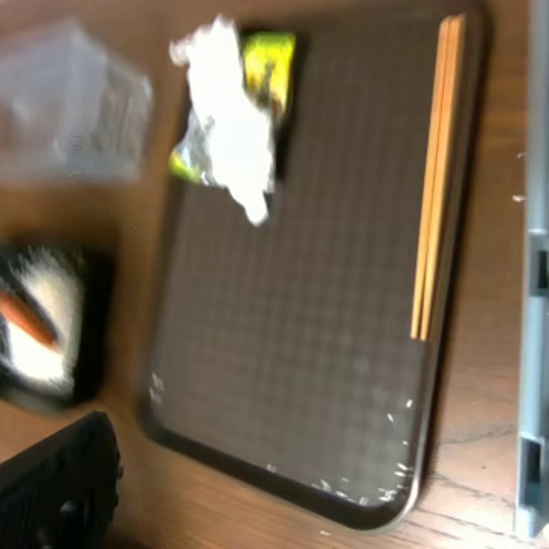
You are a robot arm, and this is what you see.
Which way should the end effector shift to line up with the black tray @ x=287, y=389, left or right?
Easy: left.
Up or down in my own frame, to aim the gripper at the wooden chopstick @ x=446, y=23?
It's up.
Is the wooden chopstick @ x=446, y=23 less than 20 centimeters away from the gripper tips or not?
No
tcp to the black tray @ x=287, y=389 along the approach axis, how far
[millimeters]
261 millimeters.
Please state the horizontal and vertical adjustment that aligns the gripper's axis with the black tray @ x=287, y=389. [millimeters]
Move the gripper 35 millimeters to the left and 187 millimeters down.
